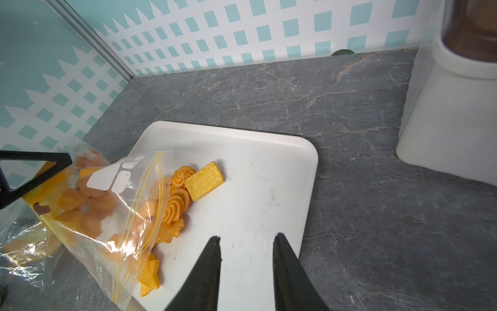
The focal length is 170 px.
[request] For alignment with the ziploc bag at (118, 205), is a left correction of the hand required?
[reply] Yes.
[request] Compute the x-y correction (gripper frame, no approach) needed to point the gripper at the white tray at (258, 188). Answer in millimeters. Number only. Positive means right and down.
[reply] (18, 68)
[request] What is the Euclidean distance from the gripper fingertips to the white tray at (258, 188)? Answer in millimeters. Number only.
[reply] 155
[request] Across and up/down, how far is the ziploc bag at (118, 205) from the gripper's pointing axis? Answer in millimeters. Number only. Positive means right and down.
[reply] (-170, 77)
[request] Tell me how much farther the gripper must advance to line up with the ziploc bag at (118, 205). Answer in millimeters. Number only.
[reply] 114
